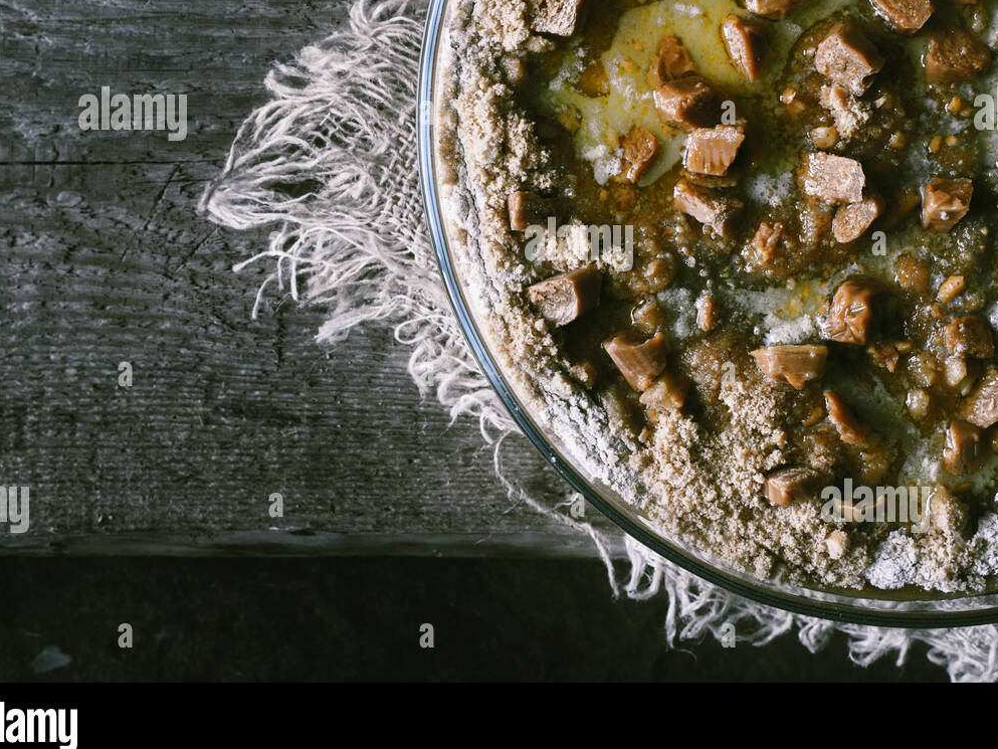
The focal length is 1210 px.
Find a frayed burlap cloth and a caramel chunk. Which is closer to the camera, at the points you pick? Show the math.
Frayed burlap cloth: at (391, 275), depth ~ 32.9 cm
Caramel chunk: at (792, 363), depth ~ 28.7 cm
Comparison: 28.7 < 32.9
Answer: caramel chunk
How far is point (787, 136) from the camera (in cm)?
29.2
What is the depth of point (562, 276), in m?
0.286
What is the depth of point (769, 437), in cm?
29.1
